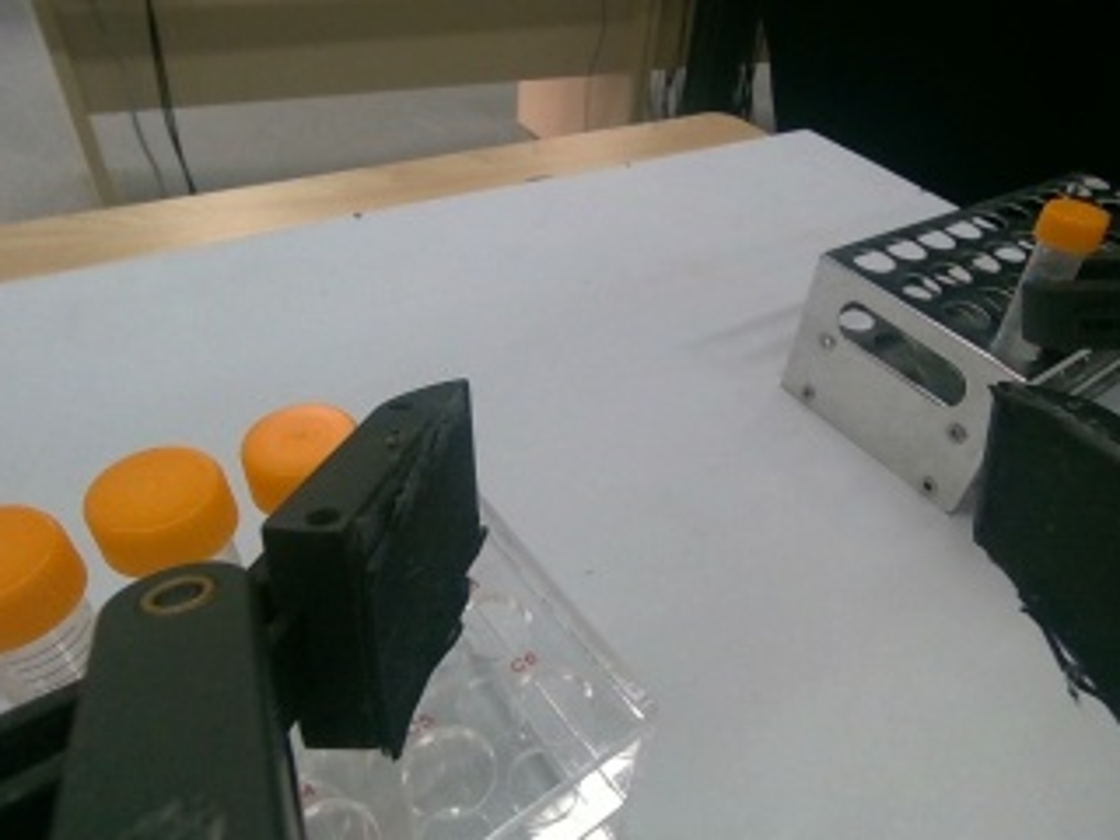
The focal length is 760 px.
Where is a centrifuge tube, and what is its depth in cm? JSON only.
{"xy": [1069, 225], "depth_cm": 25.3}
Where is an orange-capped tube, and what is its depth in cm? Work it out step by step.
Location: (299, 432)
Opposite edges: (248, 482), (323, 408)
Span in the image = √((323 − 248)² + (482 − 408)²) = 105 px
Actual span ≈ 1.9 cm
Distance = focal length × actual span ÷ span in the image = 760 × 1.9 ÷ 105 = 13.8 cm
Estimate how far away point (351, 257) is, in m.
0.409
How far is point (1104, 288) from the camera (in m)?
0.252
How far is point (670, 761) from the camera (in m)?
0.227
